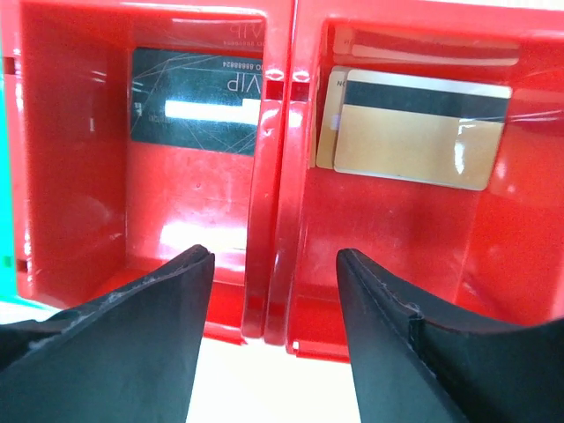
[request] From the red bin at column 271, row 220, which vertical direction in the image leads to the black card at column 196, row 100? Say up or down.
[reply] up
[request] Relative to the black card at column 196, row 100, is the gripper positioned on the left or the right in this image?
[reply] right
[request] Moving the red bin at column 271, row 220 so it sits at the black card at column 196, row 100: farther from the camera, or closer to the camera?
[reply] farther
